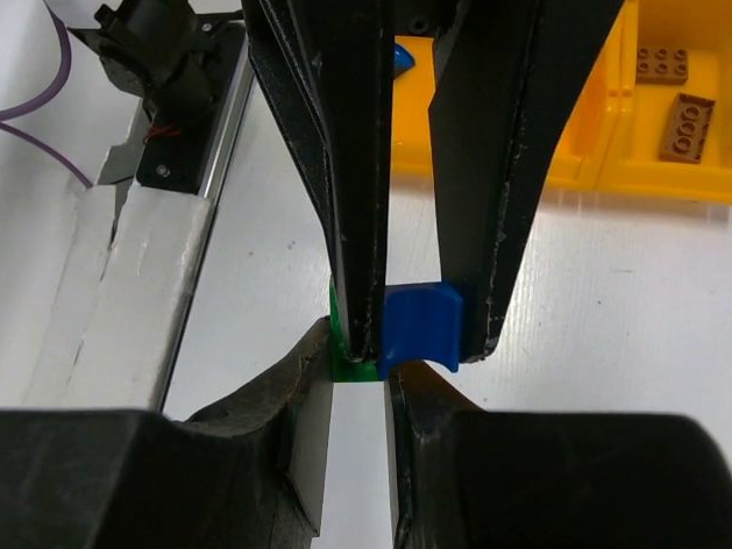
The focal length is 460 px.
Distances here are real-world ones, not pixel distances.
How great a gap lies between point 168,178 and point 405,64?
0.267 m

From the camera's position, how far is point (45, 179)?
1.676 ft

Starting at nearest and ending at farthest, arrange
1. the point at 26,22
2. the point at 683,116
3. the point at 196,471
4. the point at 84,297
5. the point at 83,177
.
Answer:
1. the point at 196,471
2. the point at 683,116
3. the point at 84,297
4. the point at 83,177
5. the point at 26,22

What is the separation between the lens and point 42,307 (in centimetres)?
47.3

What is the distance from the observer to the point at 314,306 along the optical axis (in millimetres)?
418

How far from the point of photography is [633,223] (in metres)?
0.390

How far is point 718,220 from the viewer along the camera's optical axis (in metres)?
0.379

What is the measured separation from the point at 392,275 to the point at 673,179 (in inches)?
9.47

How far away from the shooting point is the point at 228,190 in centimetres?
46.3

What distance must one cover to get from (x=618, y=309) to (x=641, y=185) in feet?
0.339

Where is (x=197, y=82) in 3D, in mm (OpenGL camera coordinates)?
(-165, 188, -445)

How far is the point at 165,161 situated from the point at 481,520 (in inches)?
19.99

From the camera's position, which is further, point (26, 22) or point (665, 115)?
point (26, 22)

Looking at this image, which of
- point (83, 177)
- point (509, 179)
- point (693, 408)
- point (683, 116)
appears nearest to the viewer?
point (509, 179)

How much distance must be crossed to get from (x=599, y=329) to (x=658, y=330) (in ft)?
0.150

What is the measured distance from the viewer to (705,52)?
0.412 meters

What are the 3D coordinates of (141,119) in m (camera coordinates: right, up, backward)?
(-0.253, 0.175, -0.515)

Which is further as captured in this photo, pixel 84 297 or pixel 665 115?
pixel 84 297

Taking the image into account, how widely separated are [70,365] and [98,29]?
0.304 meters

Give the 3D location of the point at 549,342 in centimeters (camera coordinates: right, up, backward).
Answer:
(15.4, -5.7, -37.8)

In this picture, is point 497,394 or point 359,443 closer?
point 359,443

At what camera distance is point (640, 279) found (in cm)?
37.8

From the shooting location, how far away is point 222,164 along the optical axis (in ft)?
1.541
